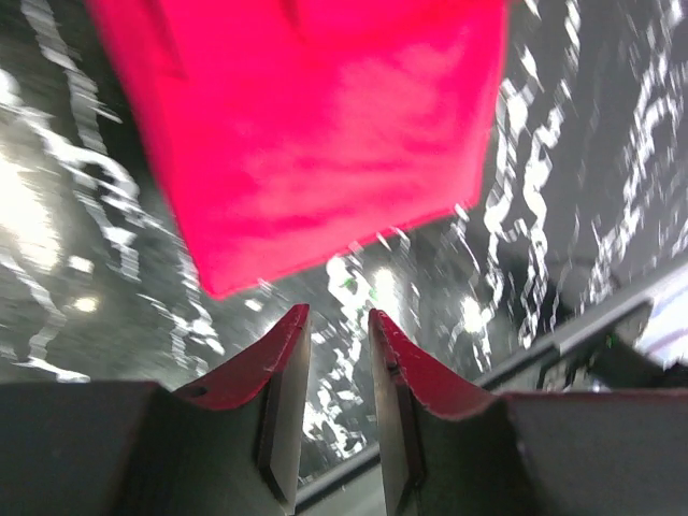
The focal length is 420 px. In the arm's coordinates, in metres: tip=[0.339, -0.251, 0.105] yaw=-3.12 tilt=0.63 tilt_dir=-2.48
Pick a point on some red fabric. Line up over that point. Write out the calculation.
Red fabric: pixel (306, 126)
Spot straight below the gripper: (264, 235)
Error right in the image ≈ 0.025 m
Error up in the image ≈ 0.049 m
Image right, in the arm's axes = (cos(yaw), sin(yaw)) = (cos(-3.12), sin(-3.12)) = (-1.000, -0.022)
Image up, in the arm's axes = (-sin(yaw), cos(yaw)) = (0.022, -1.000)
Move = error right * image right + error up * image up = 0.025 * (-1.000, -0.022) + 0.049 * (0.022, -1.000) = (-0.024, -0.050) m
Goal = tip + move = (0.339, -0.251) + (-0.024, -0.050) = (0.315, -0.301) m
Distance to move = sqrt((-0.024)^2 + (-0.050)^2) = 0.055 m
Lined up already (within 0.02 m)? 0.055 >= 0.02, so no
